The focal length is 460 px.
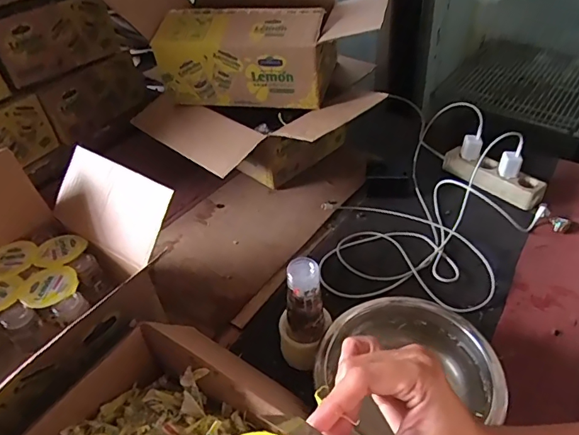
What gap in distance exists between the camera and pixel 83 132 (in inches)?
41.81

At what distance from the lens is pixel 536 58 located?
4.455ft

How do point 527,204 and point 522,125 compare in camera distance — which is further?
point 522,125

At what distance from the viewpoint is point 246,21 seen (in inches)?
35.75

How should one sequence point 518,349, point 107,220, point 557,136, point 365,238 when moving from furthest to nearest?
point 557,136 > point 365,238 > point 107,220 > point 518,349

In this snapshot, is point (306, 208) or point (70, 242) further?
point (306, 208)

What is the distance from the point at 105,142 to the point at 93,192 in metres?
0.44

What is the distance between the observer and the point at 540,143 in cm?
113.7

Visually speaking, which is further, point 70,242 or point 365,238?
point 365,238

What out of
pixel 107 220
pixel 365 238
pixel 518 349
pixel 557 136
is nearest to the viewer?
pixel 518 349

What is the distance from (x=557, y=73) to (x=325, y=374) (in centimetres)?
120.9

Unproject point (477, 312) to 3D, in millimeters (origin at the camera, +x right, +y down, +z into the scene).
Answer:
(291, 147, 699)

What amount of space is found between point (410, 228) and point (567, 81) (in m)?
0.84

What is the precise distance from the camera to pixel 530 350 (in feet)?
2.06

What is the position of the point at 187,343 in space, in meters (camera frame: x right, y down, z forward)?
(-0.124, 0.154, 0.562)

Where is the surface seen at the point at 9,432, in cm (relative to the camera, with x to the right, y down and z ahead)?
(-32.8, 25.2, 54.2)

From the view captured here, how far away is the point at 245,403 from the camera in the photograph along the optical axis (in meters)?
0.51

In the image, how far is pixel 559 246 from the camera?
782mm

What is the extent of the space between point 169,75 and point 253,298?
1.637ft

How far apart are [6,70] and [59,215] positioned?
0.39 meters

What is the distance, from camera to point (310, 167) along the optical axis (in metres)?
0.98

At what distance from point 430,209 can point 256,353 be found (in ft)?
1.35

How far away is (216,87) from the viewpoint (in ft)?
3.06
